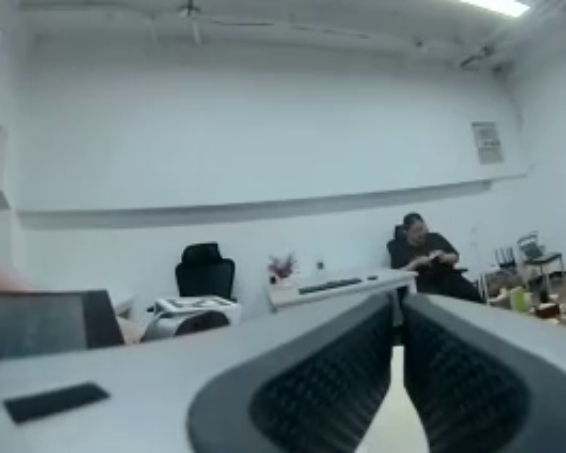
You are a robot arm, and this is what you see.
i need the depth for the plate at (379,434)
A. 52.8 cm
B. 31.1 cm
A. 52.8 cm
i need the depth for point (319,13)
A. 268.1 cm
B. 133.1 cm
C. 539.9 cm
A. 268.1 cm
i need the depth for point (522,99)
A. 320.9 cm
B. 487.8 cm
A. 320.9 cm
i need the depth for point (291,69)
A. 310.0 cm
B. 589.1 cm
A. 310.0 cm
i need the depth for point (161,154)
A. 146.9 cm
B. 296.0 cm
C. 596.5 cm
B. 296.0 cm
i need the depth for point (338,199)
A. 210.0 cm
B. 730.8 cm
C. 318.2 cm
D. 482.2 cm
C. 318.2 cm
